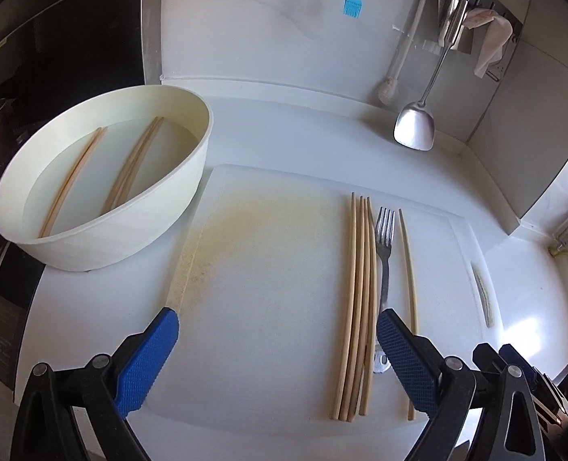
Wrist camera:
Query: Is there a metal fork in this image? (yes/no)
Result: Yes
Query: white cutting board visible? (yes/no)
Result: Yes
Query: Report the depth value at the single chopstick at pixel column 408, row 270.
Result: 242 mm
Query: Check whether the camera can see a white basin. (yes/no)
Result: Yes
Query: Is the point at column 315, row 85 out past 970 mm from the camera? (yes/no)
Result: No
